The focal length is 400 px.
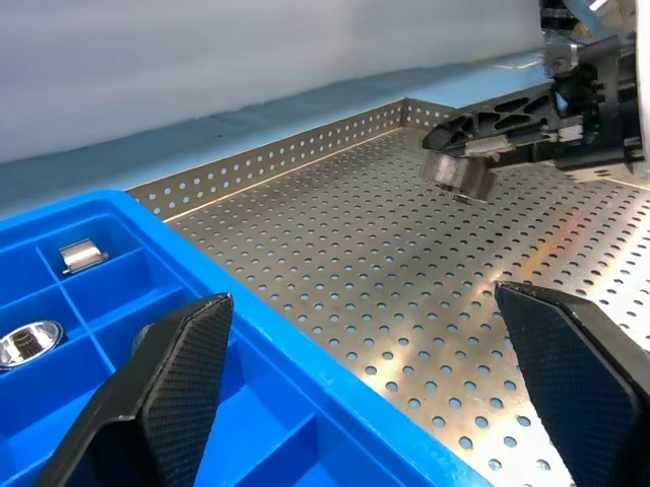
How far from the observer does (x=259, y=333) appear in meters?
0.172

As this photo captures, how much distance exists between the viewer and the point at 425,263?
0.303 metres

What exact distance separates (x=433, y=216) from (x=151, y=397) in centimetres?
32.3

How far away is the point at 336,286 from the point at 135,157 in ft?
1.125

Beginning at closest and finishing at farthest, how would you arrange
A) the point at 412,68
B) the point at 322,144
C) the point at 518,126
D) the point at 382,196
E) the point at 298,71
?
the point at 518,126 → the point at 382,196 → the point at 322,144 → the point at 298,71 → the point at 412,68

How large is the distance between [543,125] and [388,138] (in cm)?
34.8

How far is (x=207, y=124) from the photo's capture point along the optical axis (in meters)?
0.574

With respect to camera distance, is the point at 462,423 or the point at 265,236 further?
the point at 265,236

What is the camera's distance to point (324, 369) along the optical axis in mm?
156

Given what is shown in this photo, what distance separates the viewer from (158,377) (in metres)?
0.067

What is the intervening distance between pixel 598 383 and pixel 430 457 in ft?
0.249

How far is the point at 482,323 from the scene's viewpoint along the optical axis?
0.252m

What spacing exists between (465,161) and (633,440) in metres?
0.184

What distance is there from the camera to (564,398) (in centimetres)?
7.7

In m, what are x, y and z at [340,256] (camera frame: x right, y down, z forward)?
(0.012, 0.008, 0.312)

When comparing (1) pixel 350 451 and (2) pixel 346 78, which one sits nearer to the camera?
(1) pixel 350 451

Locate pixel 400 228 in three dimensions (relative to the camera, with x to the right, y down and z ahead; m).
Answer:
(0.064, -0.014, 0.343)

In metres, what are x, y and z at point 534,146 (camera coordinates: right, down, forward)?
(0.101, -0.048, 0.192)

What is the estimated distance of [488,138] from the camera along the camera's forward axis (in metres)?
0.202

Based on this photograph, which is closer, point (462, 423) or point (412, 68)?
point (462, 423)

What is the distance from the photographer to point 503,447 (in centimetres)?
18.6

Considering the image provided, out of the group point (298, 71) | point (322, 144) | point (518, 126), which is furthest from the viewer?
point (298, 71)

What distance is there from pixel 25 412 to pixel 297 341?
140 mm
